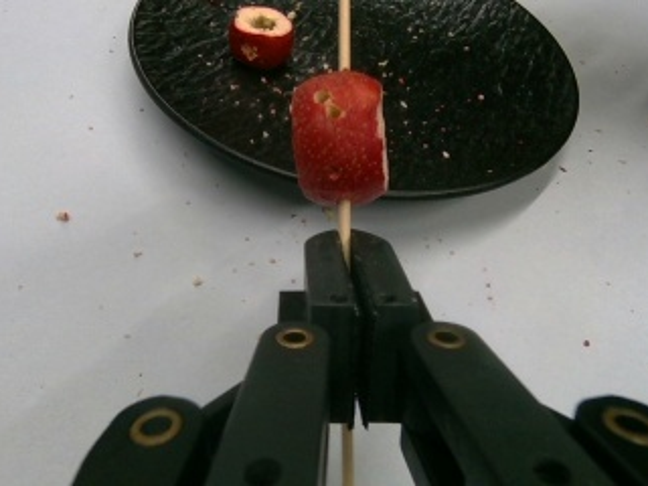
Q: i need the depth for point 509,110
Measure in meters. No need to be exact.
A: 0.20 m
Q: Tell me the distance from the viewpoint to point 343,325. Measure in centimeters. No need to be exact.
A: 8 cm
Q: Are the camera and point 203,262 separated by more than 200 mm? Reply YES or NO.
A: NO
